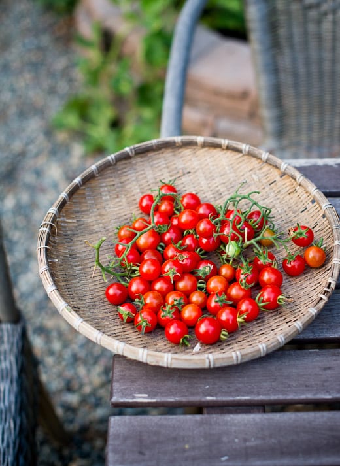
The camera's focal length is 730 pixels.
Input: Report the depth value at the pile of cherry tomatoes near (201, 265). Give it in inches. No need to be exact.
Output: 28
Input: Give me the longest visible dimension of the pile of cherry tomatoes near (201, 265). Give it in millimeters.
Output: 214
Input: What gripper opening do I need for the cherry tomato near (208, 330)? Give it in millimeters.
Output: 24
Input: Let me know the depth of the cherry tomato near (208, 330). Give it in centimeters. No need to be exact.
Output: 64
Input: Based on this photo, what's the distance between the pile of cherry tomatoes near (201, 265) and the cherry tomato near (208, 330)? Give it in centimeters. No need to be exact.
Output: 9
